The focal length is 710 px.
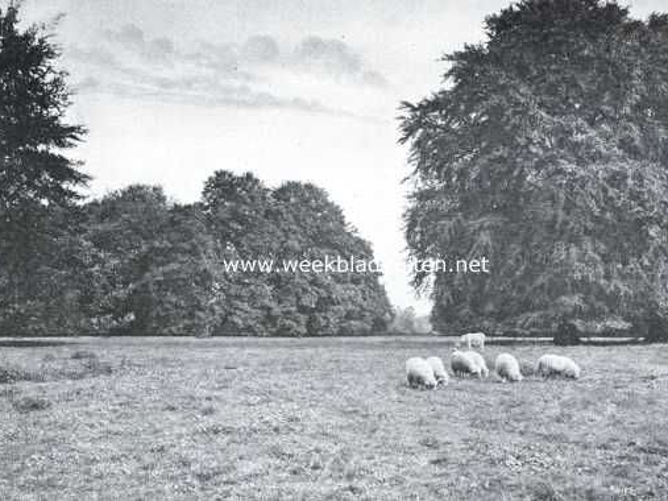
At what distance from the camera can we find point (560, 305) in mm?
28868

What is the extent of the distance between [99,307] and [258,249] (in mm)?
15518

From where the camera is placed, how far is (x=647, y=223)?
96.6ft

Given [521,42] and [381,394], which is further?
[521,42]

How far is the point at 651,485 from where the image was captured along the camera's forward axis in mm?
9298

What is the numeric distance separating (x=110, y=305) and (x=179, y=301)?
4.98 metres

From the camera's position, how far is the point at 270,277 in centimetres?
6116

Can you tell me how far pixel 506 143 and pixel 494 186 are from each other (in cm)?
206

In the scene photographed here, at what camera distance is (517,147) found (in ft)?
101

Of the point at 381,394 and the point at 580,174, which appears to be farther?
the point at 580,174

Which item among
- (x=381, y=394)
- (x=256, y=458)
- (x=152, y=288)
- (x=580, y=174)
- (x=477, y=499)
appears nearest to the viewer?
(x=477, y=499)

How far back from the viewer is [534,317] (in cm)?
2934

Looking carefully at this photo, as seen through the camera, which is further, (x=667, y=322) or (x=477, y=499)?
(x=667, y=322)

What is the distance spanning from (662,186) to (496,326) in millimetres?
9287

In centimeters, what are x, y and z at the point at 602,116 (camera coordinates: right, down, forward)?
(1223, -609, 3191)

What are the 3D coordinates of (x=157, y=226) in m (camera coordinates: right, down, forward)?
(-14.16, -1.96, 57.52)

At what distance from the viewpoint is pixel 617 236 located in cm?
3048

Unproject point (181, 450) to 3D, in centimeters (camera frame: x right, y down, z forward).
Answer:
(-252, 330, 1182)

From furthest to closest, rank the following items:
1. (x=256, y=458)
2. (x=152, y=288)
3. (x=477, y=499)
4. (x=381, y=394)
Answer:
(x=152, y=288)
(x=381, y=394)
(x=256, y=458)
(x=477, y=499)

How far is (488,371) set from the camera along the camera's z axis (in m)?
20.6

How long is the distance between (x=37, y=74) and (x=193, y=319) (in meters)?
23.9

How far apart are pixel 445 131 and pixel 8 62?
2078 centimetres

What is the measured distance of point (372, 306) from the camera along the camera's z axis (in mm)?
66541
